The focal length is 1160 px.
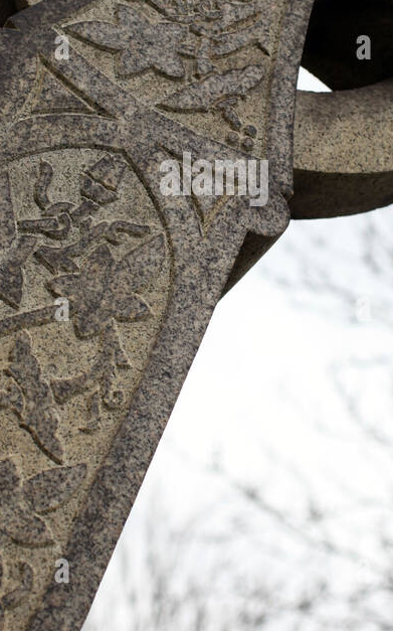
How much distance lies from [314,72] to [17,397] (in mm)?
1433

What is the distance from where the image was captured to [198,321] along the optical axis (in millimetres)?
2191

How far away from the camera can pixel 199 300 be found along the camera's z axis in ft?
7.25

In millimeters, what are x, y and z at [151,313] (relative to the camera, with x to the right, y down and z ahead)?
(-85, -5, 2172)

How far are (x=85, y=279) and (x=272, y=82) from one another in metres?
0.64

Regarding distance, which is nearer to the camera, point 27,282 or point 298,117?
point 27,282

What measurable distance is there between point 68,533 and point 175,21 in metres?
1.12

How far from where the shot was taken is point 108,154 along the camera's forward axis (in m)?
2.27

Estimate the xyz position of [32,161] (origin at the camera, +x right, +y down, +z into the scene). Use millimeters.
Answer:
(-315, -295, 2210)

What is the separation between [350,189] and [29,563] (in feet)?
3.69

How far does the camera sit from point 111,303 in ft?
7.07

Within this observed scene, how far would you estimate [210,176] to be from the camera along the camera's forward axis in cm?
231

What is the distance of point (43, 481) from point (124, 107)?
779 mm

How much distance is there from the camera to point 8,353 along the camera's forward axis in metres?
2.05

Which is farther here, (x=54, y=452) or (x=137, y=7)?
(x=137, y=7)

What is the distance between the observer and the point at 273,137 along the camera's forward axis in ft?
7.84

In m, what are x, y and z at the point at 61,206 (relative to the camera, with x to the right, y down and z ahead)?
(-0.26, -0.21, 2.20)

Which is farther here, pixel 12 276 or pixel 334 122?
pixel 334 122

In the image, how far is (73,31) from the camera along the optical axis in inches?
91.3

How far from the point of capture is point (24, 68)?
2.26 m

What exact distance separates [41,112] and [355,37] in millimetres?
997
